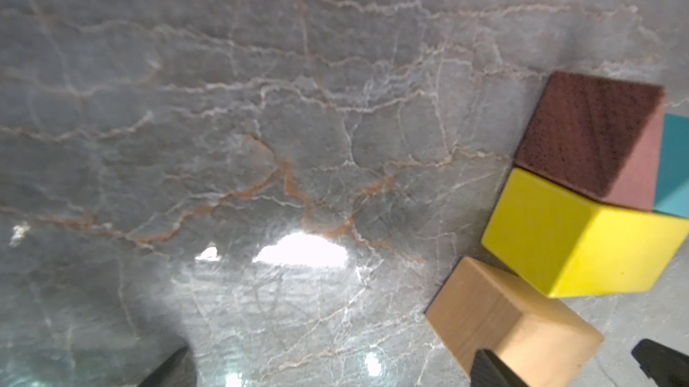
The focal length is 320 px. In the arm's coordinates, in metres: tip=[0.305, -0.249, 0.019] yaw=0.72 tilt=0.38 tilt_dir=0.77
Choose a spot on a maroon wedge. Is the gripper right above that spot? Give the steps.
Maroon wedge: pixel (586, 134)
Where the gripper would land: (317, 340)
Offset right in the picture ≈ 0.074 m
Offset up in the picture ≈ 0.060 m
Picture right, in the arm's axes = (cos(yaw), sin(yaw)) = (cos(0.72), sin(0.72)) = (0.752, 0.659)
Picture up, in the arm's axes = (-sin(yaw), cos(yaw)) = (-0.659, 0.752)
Move = offset right · picture right + offset up · picture up = 0.074 · (0.752, 0.659) + 0.060 · (-0.659, 0.752) = (0.016, 0.094) m
Target = tip + move = (0.305, -0.249) + (0.016, 0.094) = (0.321, -0.155) m
Distance to move = √(0.016² + 0.094²) = 0.095 m
Lined up (within 0.02 m)? 0.095 ≥ 0.02, so no
